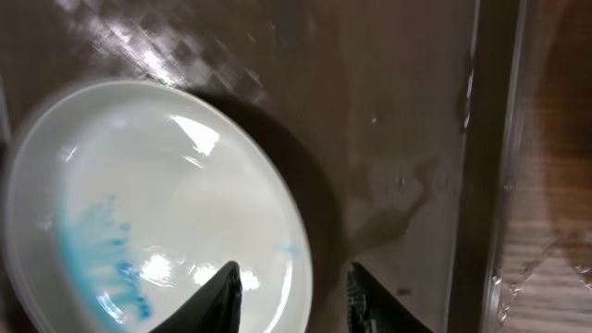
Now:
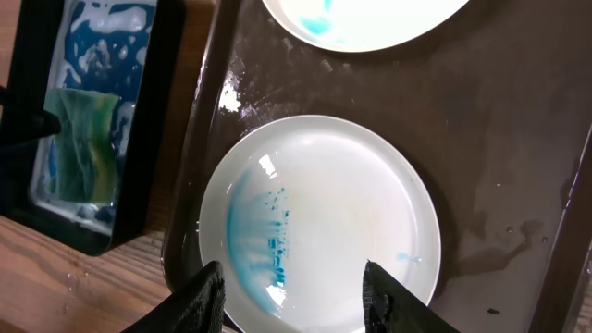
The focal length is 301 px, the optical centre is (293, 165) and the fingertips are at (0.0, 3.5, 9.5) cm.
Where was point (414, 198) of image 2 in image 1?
[266, 172]
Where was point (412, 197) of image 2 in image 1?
[263, 171]
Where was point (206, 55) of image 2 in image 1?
out of view
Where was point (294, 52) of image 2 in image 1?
out of view
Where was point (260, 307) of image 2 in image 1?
out of view
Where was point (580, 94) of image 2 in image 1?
out of view
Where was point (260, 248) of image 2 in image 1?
[109, 278]
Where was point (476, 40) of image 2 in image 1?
out of view
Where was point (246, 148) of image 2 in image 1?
[42, 149]
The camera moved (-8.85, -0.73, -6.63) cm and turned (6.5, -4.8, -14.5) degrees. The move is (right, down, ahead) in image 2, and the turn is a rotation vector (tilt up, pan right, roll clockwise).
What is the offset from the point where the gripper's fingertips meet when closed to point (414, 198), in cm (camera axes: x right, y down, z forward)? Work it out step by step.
Match in image 1: (266, 172)
Lens distortion: small
Without the rotation = (266, 172) rotated by (-6.5, 4.8, 14.5) degrees = (286, 202)
Shift in x = 286 − 414 = -128 px
Pixels from centre = 286 − 293 = -7 px
Depth = (focal length × move right − pixels from centre × move ahead) ÷ shift = (301 × (-8.85) − (-7) × (-6.63)) ÷ (-128) = (-2663.85 − 46.41) ÷ (-128) = -2710.26 ÷ (-128) = 21.2 cm
Right of the camera = (x − centre x) × depth ÷ focal length = (414 − 293) × 21.2 ÷ 301 = 8.5 cm
Down from the camera = (y − centre y) × depth ÷ focal length = (198 − 165) × 21.2 ÷ 301 = 2.3 cm
Offset = (right, down, depth) − fingertips = (8.5, 2.3, 21.2) − (0.0, 3.5, 9.5) = (8.5, -1.2, 11.7) cm
Between the fingers? no
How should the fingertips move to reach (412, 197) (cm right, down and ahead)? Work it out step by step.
Match in image 1: (263, 171)
Lens distortion: small
Without the rotation = (263, 171) rotated by (-6.5, 4.8, 14.5) degrees = (283, 200)
Shift in x = 283 − 412 = -129 px
Pixels from centre = 283 − 293 = -10 px
Depth = (focal length × move right − pixels from centre × move ahead) ÷ shift = (301 × (-8.85) − (-10) × (-6.63)) ÷ (-129) = (-2663.85 − 66.3) ÷ (-129) = -2730.15 ÷ (-129) = 21.2 cm
Right of the camera = (x − centre x) × depth ÷ focal length = (412 − 293) × 21.2 ÷ 301 = 8.4 cm
Down from the camera = (y − centre y) × depth ÷ focal length = (197 − 165) × 21.2 ÷ 301 = 2.3 cm
Offset = (right, down, depth) − fingertips = (8.4, 2.3, 21.2) − (0.0, 3.5, 9.5) = (8.4, -1.2, 11.7) cm
Between the fingers? no
